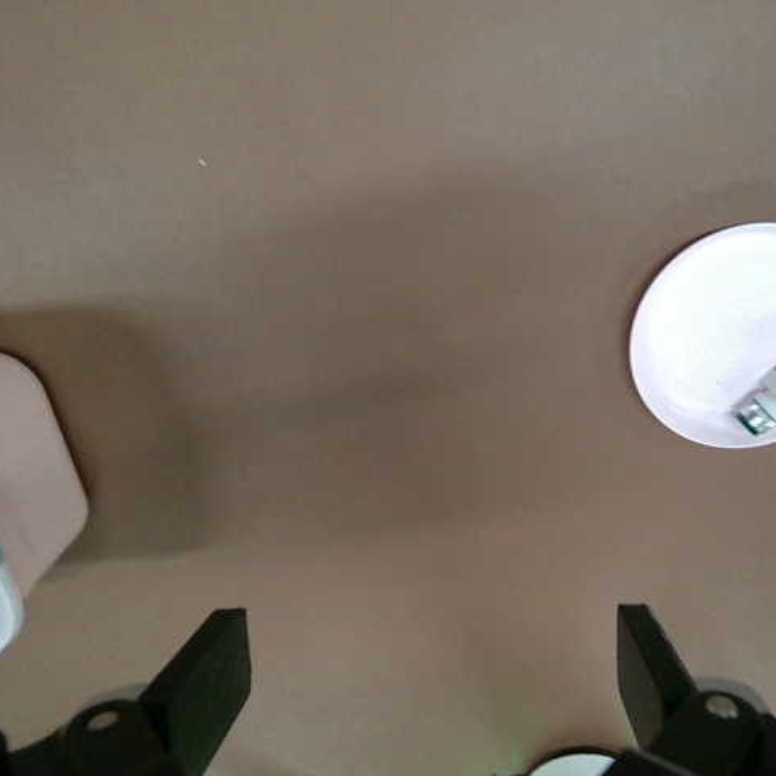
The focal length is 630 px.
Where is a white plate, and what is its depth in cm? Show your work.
Location: (755, 295)
Edge pixels: (750, 225), (750, 447)
Span in the image = 447 - 225 = 222 px
Physical span ≈ 18.0 cm
Distance = focal length · physical span / span in the image = 630 · 18.0 / 222 = 51.1 cm
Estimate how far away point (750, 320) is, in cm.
49.6
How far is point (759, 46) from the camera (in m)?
0.426
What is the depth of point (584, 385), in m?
0.528
